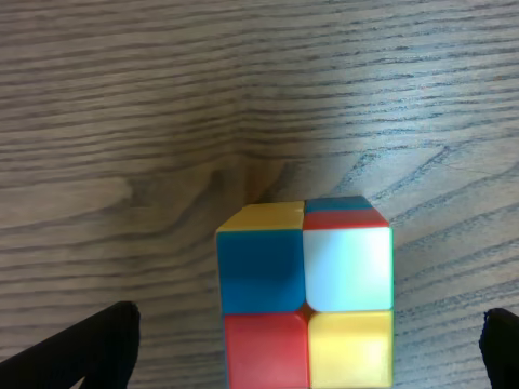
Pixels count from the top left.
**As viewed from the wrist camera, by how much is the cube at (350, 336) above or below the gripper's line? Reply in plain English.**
In the wrist camera image, the vertical offset of the cube at (350, 336) from the gripper's pointing line is 0.9 cm down.

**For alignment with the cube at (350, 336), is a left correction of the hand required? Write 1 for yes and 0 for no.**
0

